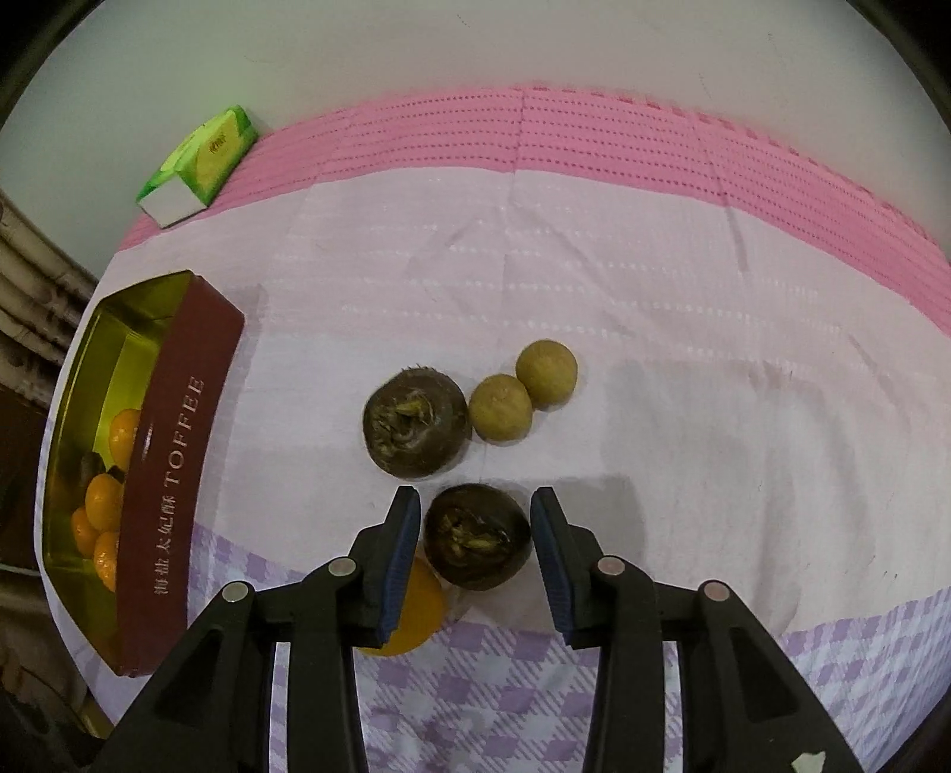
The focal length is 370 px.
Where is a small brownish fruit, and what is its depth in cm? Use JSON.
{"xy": [546, 366], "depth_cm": 12.6}
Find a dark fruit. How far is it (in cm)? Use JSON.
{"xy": [476, 533], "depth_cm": 10.8}
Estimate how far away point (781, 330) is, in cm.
13.5
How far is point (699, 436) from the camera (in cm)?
12.8
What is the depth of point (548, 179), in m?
0.186
